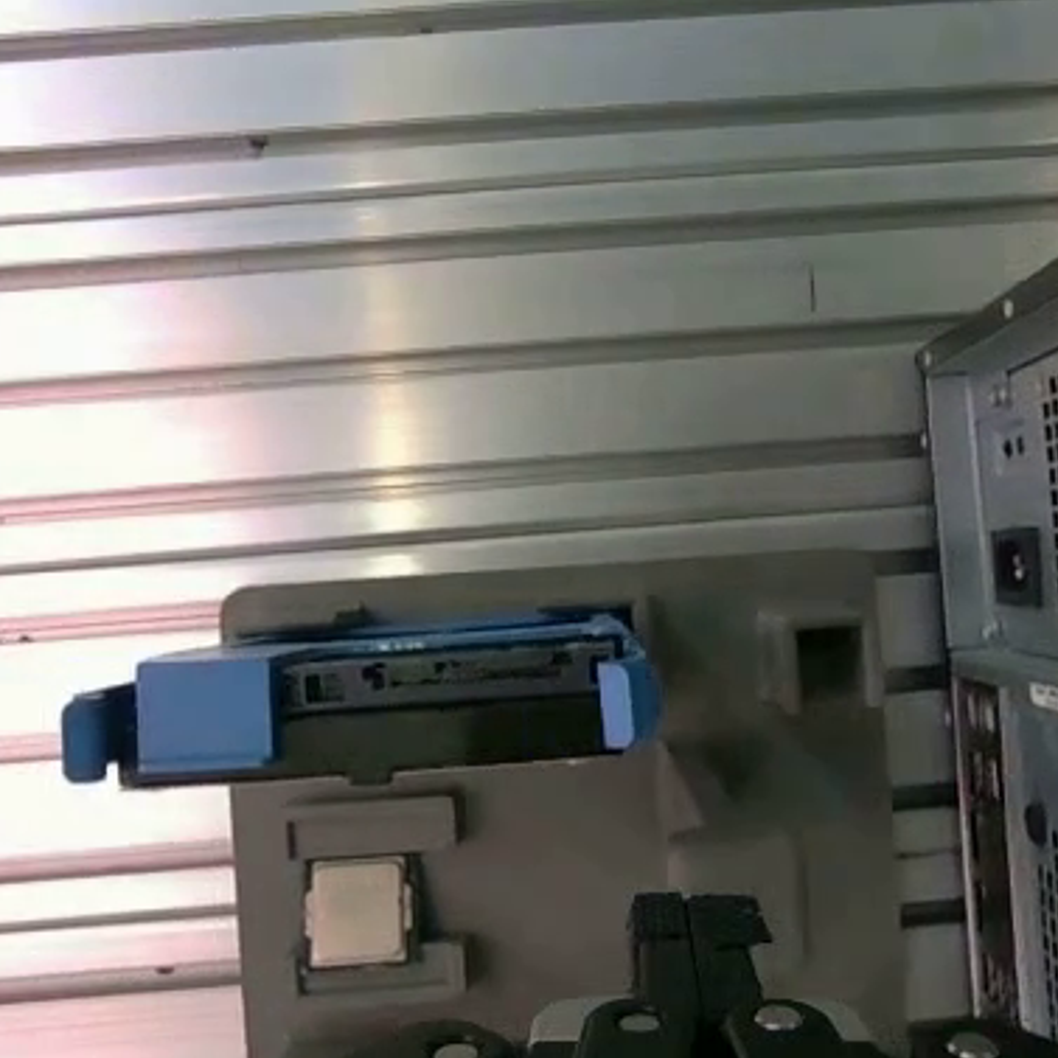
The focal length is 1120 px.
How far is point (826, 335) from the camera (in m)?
0.385
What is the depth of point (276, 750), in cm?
21.7
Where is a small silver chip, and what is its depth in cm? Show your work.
Pixel: (357, 899)
Edge pixels: (304, 913), (411, 913)
Size in pixels = 411 − 304 = 107 px
True size ≈ 3.4 cm
Distance = focal length × true size ÷ size in pixels = 1120 × 3.4 ÷ 107 = 35.6 cm
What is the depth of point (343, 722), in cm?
22.1
